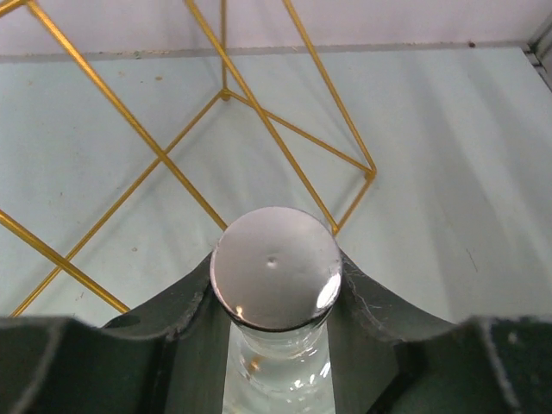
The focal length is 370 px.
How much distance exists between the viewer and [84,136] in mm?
397

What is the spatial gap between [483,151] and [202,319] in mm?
477

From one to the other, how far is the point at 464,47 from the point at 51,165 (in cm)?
59.4

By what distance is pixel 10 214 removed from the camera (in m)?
0.348

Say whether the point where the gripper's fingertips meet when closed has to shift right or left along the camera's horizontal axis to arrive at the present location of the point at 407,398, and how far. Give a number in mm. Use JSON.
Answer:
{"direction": "right", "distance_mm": 17}

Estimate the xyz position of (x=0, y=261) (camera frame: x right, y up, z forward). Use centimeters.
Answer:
(-23.9, -4.8, 32.7)

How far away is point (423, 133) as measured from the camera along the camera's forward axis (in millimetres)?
457

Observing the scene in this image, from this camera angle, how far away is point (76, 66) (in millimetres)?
441

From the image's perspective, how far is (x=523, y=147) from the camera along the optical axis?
466 millimetres

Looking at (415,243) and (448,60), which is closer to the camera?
(415,243)

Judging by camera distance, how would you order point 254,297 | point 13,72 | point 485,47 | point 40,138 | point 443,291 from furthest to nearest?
point 485,47 → point 13,72 → point 40,138 → point 443,291 → point 254,297

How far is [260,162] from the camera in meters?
0.408

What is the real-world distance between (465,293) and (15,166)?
46.5cm

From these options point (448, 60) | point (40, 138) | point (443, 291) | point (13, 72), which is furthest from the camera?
point (448, 60)

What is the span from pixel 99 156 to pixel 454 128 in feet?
1.383

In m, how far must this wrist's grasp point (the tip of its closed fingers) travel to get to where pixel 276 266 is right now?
0.051

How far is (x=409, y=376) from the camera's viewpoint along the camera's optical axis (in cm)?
5.0

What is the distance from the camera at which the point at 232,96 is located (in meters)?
0.445

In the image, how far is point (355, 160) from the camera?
1.391 feet

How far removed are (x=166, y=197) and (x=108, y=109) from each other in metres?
0.133

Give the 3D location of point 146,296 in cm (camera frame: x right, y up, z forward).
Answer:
(-11.4, -7.8, 32.8)

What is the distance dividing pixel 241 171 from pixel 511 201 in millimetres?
317

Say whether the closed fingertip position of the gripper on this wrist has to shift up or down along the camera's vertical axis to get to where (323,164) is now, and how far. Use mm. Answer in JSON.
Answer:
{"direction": "up", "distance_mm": 66}

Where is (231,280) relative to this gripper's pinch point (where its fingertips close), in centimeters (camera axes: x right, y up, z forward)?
(-1.4, -0.1, -5.1)

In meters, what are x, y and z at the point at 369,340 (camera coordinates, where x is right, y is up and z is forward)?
(0.016, -0.023, 0.064)

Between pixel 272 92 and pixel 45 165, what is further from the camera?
pixel 272 92

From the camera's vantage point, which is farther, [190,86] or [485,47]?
[485,47]
